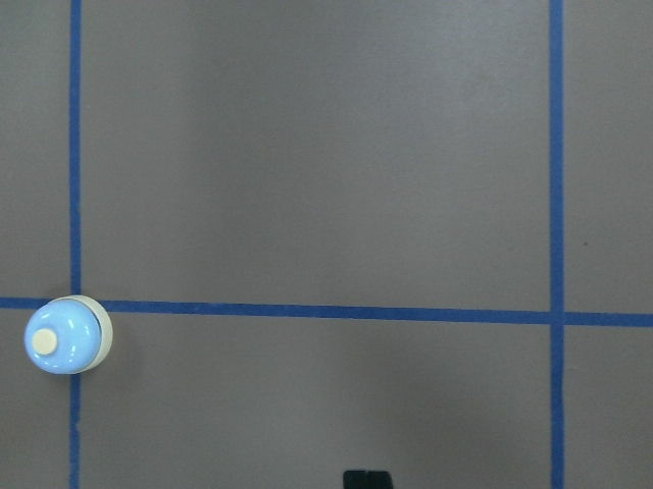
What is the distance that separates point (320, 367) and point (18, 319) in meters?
0.27

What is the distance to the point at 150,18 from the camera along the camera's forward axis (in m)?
0.40

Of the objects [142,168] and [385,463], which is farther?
[142,168]

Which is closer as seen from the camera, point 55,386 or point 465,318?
point 465,318

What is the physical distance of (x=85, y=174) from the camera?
1.342 feet

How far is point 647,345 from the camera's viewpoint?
1.158 ft

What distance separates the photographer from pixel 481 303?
368 mm

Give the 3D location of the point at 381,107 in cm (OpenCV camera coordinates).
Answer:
(4.4, -10.9, 37.8)

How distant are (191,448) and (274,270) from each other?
167mm

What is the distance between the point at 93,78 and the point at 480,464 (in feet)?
1.49

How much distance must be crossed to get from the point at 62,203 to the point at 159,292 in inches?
4.67

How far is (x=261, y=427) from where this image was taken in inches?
15.27

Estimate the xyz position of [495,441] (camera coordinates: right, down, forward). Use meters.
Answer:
(0.131, 0.155, 0.366)

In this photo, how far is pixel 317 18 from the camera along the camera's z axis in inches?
15.15

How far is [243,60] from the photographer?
392 millimetres

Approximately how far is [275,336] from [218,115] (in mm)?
191

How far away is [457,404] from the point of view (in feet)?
1.21

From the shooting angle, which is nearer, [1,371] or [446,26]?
[446,26]

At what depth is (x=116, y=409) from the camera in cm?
40.3

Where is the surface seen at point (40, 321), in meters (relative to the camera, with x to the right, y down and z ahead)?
(-0.228, 0.063, 0.374)

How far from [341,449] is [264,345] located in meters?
0.10
